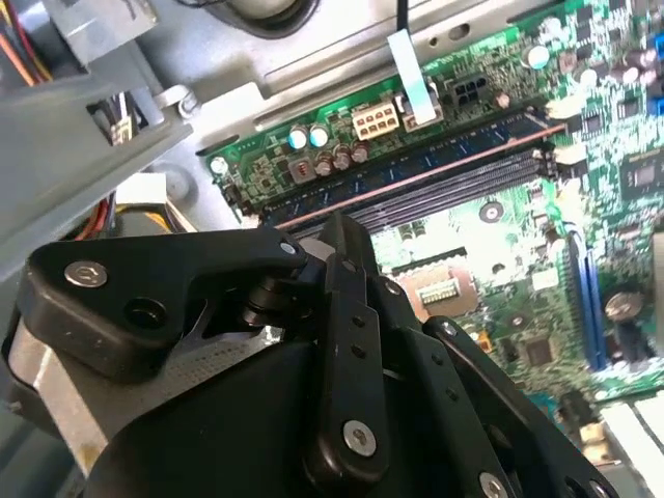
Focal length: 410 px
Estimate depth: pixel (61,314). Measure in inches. about 2.5 in
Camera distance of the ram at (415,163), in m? about 0.177 m
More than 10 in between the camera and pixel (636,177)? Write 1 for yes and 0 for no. 0
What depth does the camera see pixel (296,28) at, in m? about 0.178 m
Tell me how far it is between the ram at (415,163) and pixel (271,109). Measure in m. about 0.074 m
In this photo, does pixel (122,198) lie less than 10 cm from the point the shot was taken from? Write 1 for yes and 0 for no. 0
